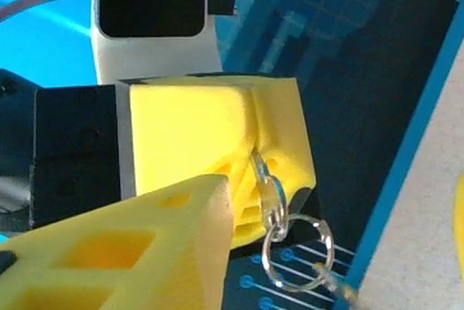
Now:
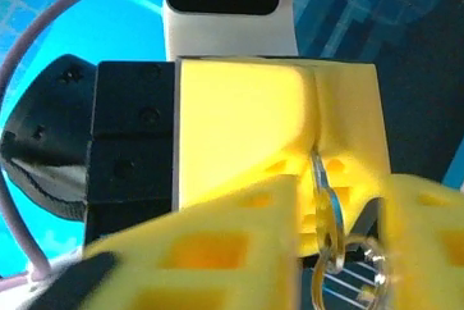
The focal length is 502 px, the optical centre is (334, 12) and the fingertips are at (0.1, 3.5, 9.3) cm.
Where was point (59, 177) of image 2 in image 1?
out of view
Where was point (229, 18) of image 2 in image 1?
[158, 41]
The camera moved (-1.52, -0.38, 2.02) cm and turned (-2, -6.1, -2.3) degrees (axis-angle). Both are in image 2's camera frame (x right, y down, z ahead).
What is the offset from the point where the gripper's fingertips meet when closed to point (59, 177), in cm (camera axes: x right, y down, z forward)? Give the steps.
Same point in image 1: out of view, so can't triangulate
Depth by eye ~ 21.6 cm
Right of the camera ~ -12.0 cm
Down from the camera ~ 7.2 cm
Offset = (right, down, depth) - fingertips = (-12.0, 7.2, 21.6) - (0.1, 3.5, 9.3) = (-12.1, 3.7, 12.3) cm
If I closed now, would that point be between the fingertips? no
